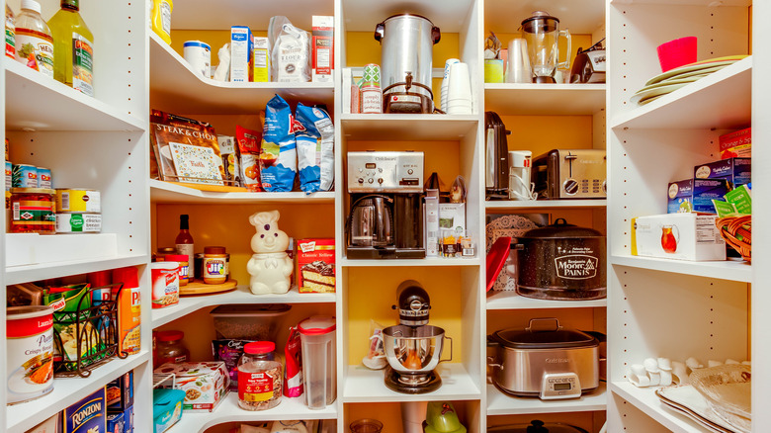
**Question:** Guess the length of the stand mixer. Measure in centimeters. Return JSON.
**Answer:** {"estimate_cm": 39}

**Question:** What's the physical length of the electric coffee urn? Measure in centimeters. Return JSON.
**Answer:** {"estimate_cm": 34}

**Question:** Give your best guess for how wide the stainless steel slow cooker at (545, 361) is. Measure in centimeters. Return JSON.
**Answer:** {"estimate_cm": 38}

